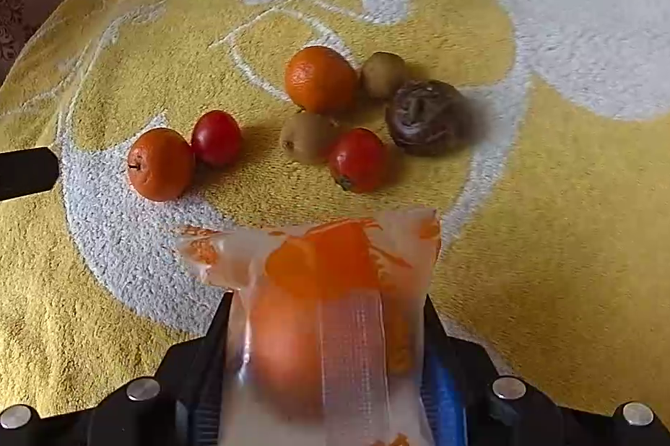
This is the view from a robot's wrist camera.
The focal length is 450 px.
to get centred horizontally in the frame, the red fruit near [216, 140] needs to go right.
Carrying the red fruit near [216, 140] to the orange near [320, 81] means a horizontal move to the right in the frame.
